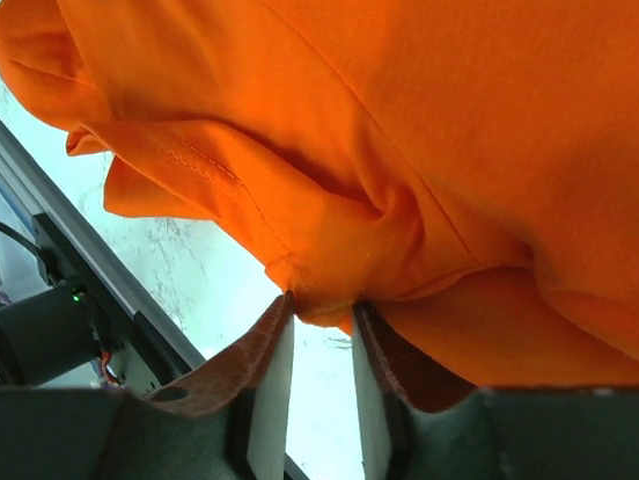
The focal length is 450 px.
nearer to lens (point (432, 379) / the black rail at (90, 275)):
Point (432, 379).
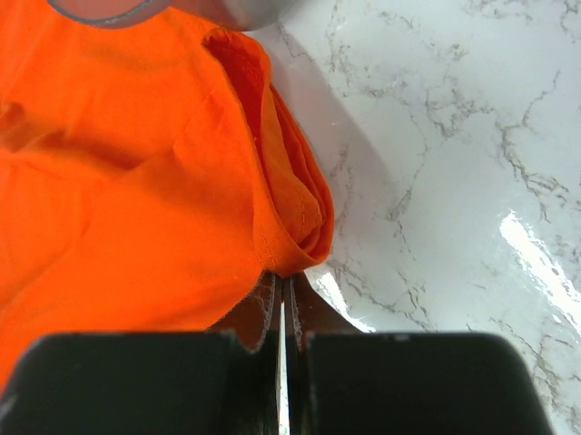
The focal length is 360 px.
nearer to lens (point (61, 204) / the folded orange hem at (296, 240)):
The folded orange hem at (296, 240).
